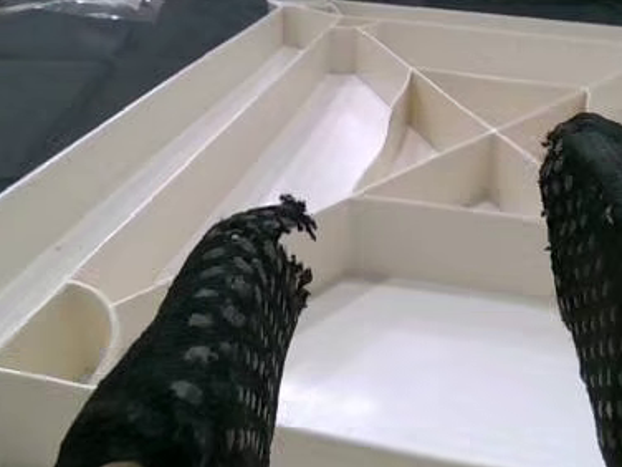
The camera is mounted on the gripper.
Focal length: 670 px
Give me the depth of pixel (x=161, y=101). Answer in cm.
31.9
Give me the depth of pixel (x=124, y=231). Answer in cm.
21.6
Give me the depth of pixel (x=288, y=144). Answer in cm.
32.9
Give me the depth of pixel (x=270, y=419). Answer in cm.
8.1
